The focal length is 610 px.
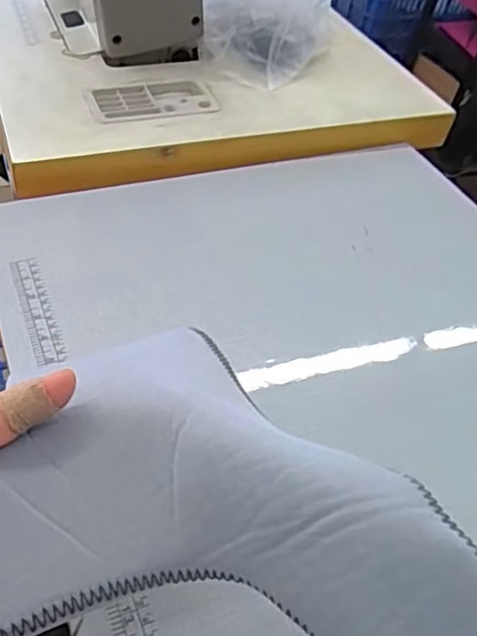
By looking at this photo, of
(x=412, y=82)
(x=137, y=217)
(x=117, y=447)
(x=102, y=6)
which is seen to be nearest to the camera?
(x=117, y=447)

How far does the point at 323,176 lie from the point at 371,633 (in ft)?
1.982

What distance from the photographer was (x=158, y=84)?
774mm

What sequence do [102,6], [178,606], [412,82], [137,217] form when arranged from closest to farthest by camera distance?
[178,606] → [137,217] → [102,6] → [412,82]

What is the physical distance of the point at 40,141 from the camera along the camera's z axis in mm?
643

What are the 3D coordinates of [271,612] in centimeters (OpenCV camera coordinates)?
(1.8, 18.3, 38.1)

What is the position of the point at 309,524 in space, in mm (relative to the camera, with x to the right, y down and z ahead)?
(23, 72, 218)

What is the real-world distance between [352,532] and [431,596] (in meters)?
0.029

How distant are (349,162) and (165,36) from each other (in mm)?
290

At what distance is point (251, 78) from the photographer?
31.58 inches

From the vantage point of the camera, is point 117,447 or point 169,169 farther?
point 169,169

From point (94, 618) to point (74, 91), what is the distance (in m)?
0.612

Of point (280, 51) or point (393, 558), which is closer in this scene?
point (393, 558)

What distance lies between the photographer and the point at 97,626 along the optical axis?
356 mm

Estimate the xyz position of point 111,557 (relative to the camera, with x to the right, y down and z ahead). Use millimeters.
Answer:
(-51, 94, 232)

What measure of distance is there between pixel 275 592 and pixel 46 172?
0.528m

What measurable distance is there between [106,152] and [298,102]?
0.272 meters

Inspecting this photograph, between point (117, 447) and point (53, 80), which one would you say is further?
point (53, 80)

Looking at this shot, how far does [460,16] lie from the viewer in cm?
196.8

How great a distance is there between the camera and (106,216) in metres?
0.653

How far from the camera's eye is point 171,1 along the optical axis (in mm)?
761

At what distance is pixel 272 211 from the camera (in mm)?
693

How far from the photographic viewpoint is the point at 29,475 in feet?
0.800
